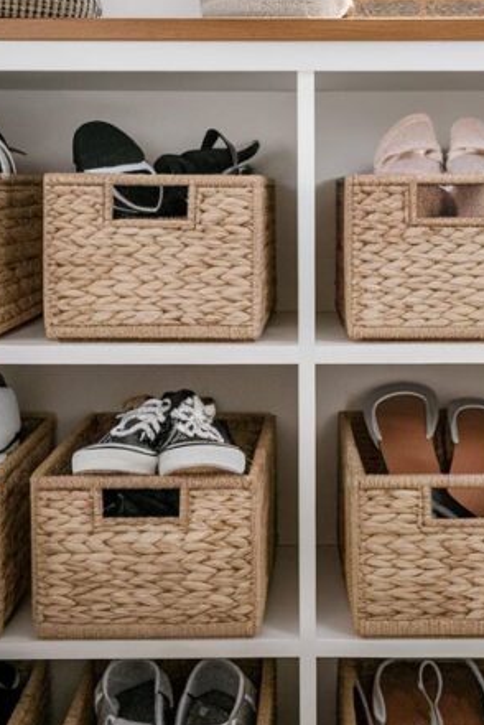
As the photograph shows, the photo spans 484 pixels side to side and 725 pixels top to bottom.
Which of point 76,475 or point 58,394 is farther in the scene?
point 58,394

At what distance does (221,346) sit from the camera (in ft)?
5.34

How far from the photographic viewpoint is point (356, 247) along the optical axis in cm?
161

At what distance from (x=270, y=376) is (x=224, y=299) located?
50 centimetres

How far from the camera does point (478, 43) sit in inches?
61.8

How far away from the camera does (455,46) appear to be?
5.15 ft

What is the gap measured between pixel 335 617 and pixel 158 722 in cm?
33

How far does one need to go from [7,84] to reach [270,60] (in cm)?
58

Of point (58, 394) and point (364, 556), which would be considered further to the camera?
point (58, 394)

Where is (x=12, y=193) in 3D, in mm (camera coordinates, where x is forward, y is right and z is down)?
(1714, -357, -265)

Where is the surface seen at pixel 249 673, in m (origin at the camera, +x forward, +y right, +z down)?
(2.07, 0.02, 0.58)

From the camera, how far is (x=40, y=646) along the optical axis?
5.48 feet

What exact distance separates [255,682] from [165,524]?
0.57 m

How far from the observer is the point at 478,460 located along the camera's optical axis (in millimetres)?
1818

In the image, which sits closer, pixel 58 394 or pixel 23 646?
pixel 23 646

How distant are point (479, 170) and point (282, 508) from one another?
81cm

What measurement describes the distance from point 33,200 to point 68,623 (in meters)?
0.69

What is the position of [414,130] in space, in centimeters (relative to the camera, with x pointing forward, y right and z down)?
(170, 27, -37)

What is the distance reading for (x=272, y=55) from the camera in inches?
62.2

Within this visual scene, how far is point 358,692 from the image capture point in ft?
6.19

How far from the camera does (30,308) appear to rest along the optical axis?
1.87 meters
